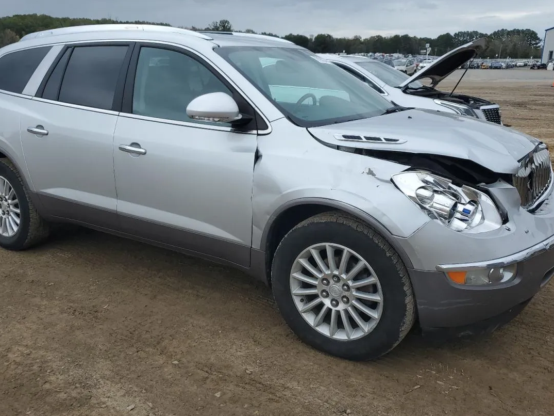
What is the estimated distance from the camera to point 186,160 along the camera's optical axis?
359cm

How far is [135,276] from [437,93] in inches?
273

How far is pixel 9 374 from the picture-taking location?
308cm

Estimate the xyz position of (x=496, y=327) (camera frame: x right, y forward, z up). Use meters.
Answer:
(1.21, 3.05, -0.66)

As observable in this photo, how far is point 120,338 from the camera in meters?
3.50

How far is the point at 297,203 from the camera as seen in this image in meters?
3.18

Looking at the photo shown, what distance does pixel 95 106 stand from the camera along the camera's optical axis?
4.09m

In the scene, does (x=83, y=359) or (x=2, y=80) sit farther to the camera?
(x=2, y=80)

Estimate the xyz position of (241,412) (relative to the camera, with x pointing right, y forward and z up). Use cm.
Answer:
(-18, 280, -104)

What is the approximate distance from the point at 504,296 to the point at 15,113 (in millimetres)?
3952

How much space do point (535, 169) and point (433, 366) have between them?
53.5 inches

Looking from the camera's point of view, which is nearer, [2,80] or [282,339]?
[282,339]

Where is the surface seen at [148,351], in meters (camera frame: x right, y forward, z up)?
(-0.79, 3.35, -0.88)

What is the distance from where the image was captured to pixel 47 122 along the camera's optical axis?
14.1 ft

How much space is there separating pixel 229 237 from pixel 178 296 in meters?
0.86

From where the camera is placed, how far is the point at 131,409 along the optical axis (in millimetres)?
2793

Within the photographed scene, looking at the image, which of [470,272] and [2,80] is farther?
[2,80]

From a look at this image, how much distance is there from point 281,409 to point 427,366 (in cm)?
96

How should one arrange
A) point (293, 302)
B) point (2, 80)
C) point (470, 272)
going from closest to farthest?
point (470, 272), point (293, 302), point (2, 80)

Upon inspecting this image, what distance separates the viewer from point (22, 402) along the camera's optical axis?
9.30 ft

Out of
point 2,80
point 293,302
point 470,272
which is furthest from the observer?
point 2,80

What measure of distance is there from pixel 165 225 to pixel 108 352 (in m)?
0.94

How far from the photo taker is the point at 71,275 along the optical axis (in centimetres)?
451
